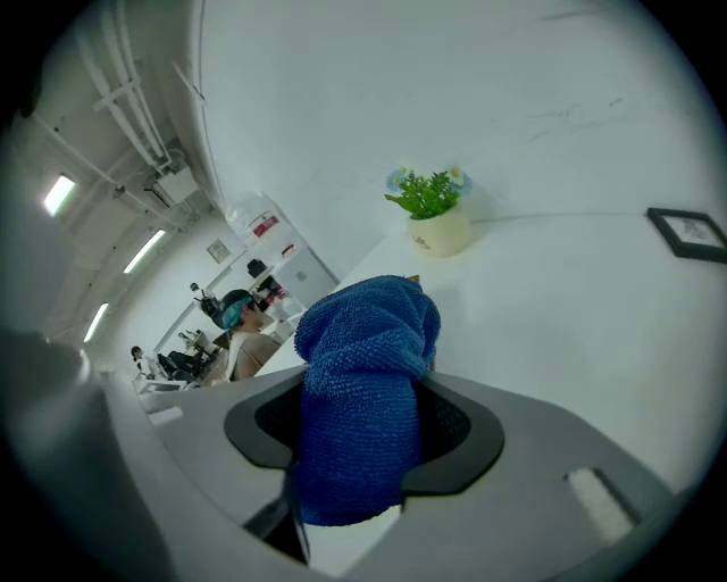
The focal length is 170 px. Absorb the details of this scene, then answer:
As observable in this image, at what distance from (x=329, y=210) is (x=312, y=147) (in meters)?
0.247

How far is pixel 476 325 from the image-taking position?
0.172 meters

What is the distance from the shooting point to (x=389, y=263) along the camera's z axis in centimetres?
40.9

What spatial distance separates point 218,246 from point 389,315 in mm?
4986

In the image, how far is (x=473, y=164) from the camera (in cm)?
24.6

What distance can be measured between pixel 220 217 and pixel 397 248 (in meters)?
4.917

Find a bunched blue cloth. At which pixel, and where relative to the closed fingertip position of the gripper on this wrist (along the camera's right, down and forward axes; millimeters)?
[360, 399], offset (5, -7, -46)

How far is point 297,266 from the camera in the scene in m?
1.047

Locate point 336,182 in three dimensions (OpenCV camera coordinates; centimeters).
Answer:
(-9.3, -33.0, 50.8)

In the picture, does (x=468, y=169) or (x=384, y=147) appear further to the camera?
(x=384, y=147)

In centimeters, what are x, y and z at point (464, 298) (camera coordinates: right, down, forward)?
(13.1, 1.9, 21.0)

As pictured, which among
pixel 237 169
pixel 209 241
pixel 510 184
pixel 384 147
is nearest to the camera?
pixel 510 184

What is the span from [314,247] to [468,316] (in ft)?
3.219

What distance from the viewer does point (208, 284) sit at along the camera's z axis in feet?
10.943

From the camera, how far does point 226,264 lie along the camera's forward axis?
3.541 m

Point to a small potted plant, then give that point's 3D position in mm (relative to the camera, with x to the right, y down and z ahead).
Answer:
(431,210), at (110, -122, 264)

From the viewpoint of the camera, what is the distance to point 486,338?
15.4 cm

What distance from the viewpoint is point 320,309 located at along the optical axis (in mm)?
90

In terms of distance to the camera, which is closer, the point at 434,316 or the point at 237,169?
the point at 434,316
